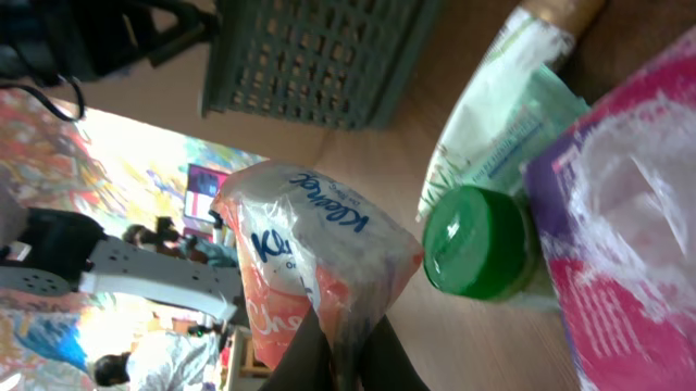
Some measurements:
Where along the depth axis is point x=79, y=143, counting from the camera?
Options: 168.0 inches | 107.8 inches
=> 107.8 inches
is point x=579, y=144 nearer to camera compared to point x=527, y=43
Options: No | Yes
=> Yes
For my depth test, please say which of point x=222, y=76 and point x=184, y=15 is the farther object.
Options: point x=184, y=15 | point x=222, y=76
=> point x=222, y=76
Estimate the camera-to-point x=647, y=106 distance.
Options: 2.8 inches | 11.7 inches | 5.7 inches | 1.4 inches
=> 5.7 inches
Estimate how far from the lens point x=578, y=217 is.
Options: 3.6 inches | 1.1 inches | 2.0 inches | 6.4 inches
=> 6.4 inches
